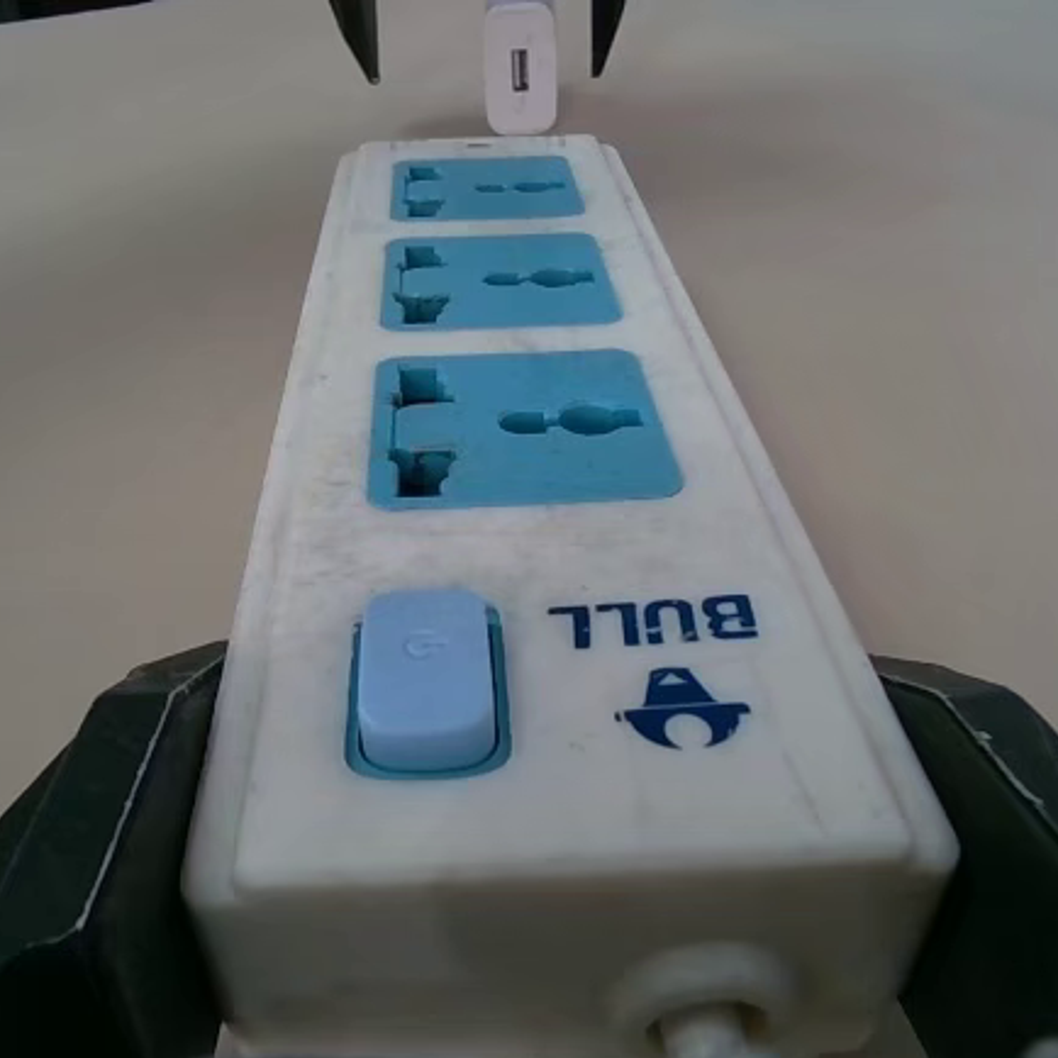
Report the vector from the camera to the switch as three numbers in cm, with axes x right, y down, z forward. (-0.2, 0.7, 7.5)
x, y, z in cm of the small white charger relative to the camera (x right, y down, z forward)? (1.5, -14.8, 27.0)
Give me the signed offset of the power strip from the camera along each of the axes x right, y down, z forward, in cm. (0.8, 1.4, 7.1)
